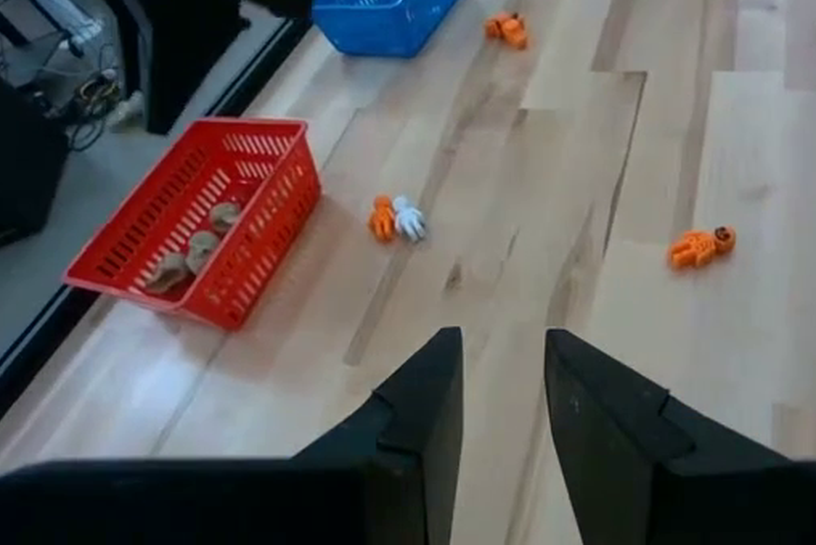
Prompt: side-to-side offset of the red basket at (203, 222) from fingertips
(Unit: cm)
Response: left 20.9

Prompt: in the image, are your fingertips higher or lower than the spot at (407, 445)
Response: higher

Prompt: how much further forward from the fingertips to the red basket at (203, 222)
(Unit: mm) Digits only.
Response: 291

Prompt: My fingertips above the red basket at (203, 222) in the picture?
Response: no

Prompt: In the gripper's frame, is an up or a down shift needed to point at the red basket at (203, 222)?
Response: down

